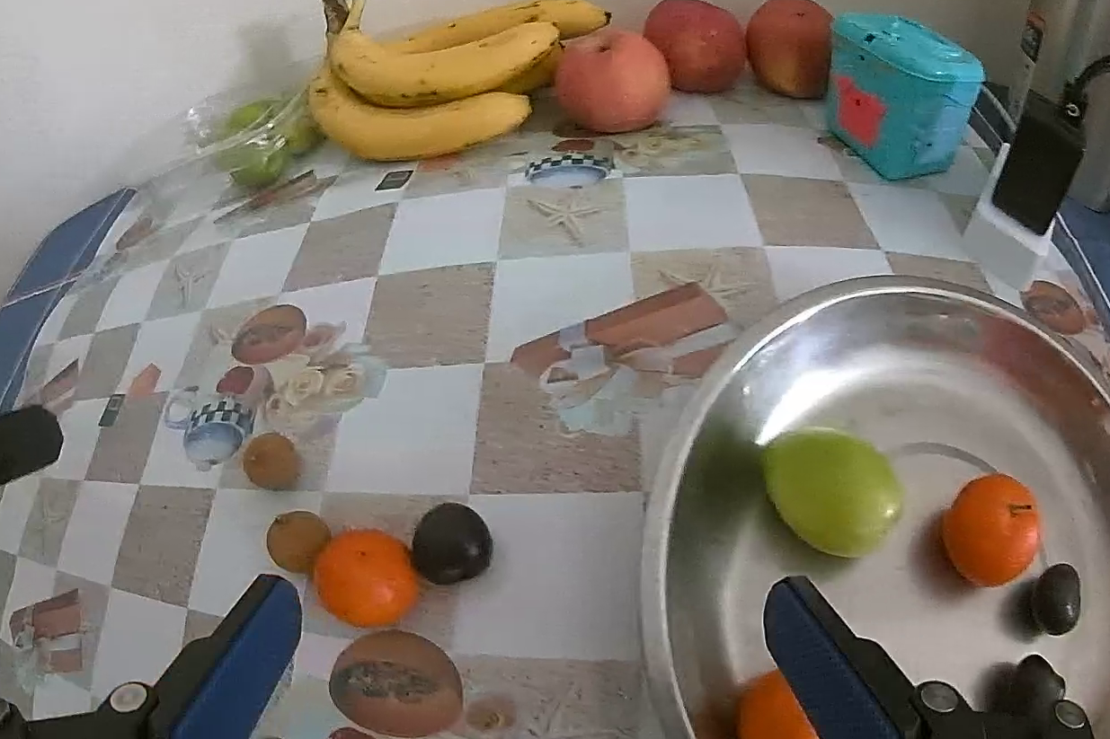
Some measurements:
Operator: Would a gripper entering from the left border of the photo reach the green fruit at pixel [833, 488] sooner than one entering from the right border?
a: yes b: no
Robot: b
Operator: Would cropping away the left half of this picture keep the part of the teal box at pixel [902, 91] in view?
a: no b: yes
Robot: b
